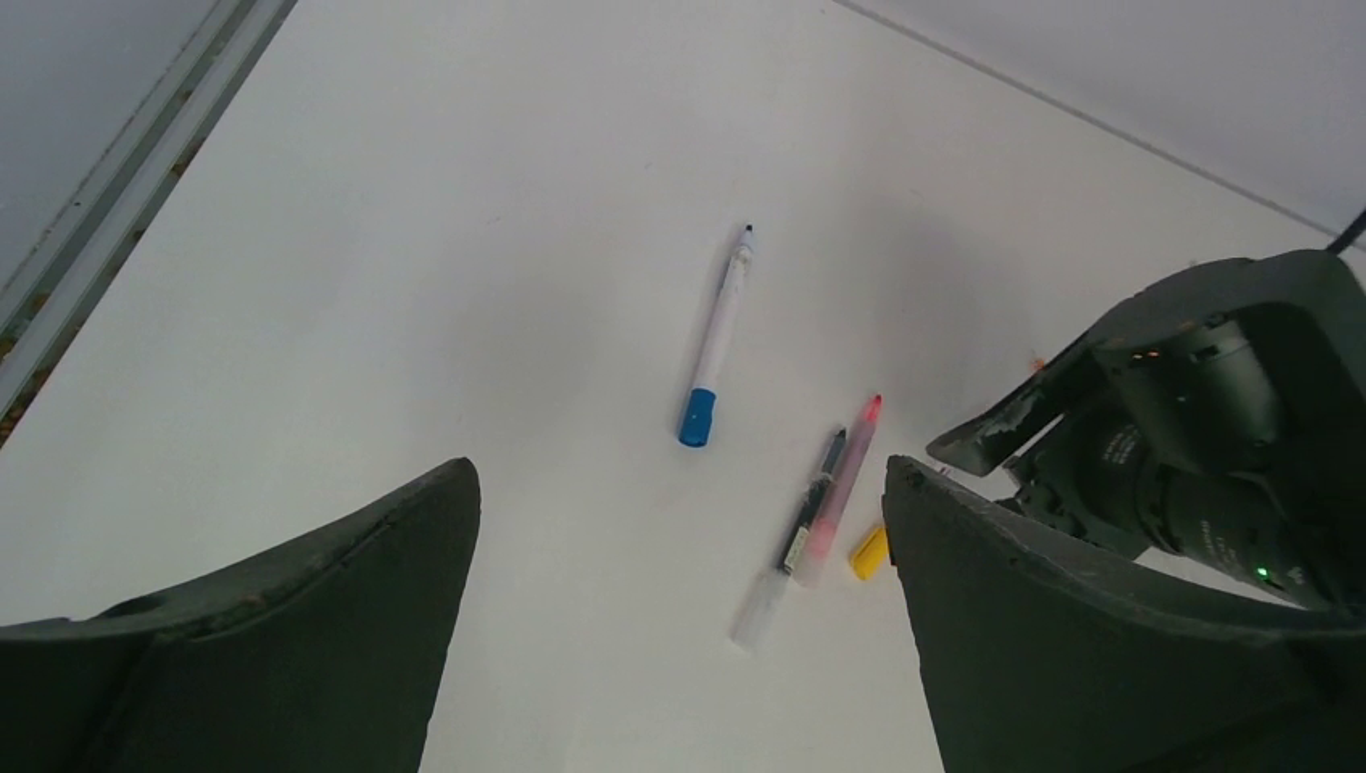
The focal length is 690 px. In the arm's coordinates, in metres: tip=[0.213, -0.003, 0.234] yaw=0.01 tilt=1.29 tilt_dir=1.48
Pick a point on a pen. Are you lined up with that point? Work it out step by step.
Pen: pixel (695, 430)
Spot straight below the gripper: (543, 588)
Offset right in the picture ≈ 0.079 m
Offset up in the picture ≈ 0.089 m
Picture right, in the arm's axes = (cos(yaw), sin(yaw)) = (cos(0.01), sin(0.01)) = (1.000, 0.010)
Picture up, in the arm's axes = (-sin(yaw), cos(yaw)) = (-0.010, 1.000)
Move = offset right × picture right + offset up × picture up = 0.079 × (1.000, 0.010) + 0.089 × (-0.010, 1.000) = (0.078, 0.090) m
Goal = tip + move = (0.213, -0.003) + (0.078, 0.090) = (0.291, 0.087) m
Length of the move = √(0.078² + 0.090²) = 0.119 m
Lined up (within 0.02 m)? 0.119 ≥ 0.02, so no
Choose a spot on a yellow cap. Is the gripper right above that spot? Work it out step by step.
Yellow cap: pixel (865, 559)
Spot straight below the gripper: (543, 588)
Offset right in the picture ≈ 0.188 m
Offset up in the picture ≈ 0.021 m
Picture right, in the arm's axes = (cos(yaw), sin(yaw)) = (cos(0.01), sin(0.01)) = (1.000, 0.010)
Picture up, in the arm's axes = (-sin(yaw), cos(yaw)) = (-0.010, 1.000)
Move = offset right × picture right + offset up × picture up = 0.188 × (1.000, 0.010) + 0.021 × (-0.010, 1.000) = (0.188, 0.023) m
Goal = tip + move = (0.213, -0.003) + (0.188, 0.023) = (0.401, 0.020) m
Length of the move = √(0.188² + 0.023²) = 0.189 m
Lined up (within 0.02 m)? 0.189 ≥ 0.02, so no
